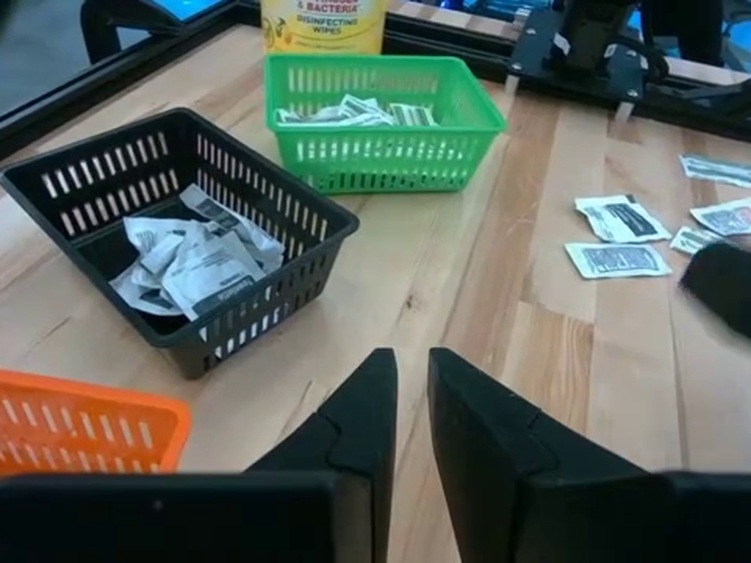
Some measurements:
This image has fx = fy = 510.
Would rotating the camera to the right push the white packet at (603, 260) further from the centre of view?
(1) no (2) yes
(1)
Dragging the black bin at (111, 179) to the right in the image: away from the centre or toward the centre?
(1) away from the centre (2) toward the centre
(2)
